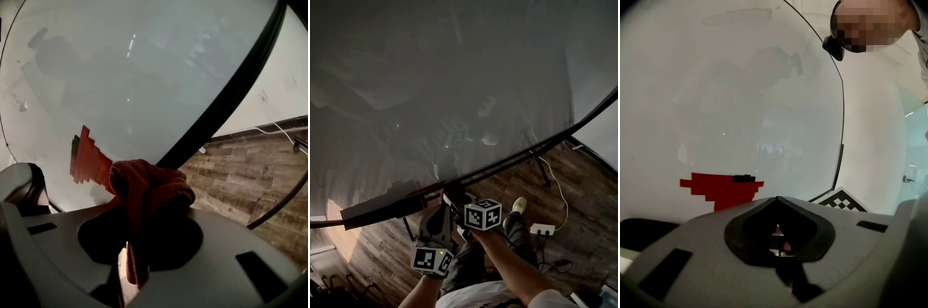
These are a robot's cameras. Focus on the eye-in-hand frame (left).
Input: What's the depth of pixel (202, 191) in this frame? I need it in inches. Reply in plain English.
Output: Along the camera's viewing axis, pixel (202, 191) is 36.5 inches out.
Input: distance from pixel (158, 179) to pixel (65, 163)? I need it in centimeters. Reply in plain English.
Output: The straight-line distance between pixel (158, 179) and pixel (65, 163) is 15.5 centimeters.
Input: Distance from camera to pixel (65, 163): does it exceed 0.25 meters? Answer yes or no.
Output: no
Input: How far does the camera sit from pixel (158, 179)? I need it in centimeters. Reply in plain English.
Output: From where the picture was taken, pixel (158, 179) is about 9.4 centimeters away.
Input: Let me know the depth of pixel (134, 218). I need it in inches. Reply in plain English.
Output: The depth of pixel (134, 218) is 2.6 inches.
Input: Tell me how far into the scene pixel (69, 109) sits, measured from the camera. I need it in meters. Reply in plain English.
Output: Seen from the camera, pixel (69, 109) lies at a depth of 0.081 meters.
